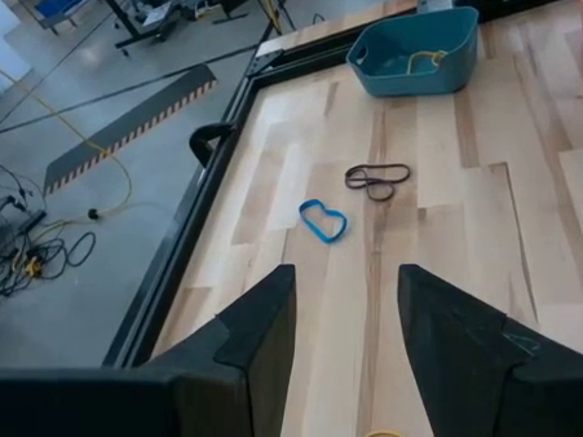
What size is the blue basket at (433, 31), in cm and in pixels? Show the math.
Real span ≈ 15.2 cm
Edges: (352, 66), (475, 46)
Span in the image = √((475 - 352)² + (66 - 46)²) = 125 px
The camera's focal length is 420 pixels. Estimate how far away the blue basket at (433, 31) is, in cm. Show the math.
Depth = focal length · real span / span in the image = 420 · 15.2 / 125 = 51.1 cm
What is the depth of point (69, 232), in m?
2.43
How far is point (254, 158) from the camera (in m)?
0.59
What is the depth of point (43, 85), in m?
4.80
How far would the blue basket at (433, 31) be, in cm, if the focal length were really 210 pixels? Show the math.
Depth = focal length · real span / span in the image = 210 · 15.2 / 125 = 25.5 cm
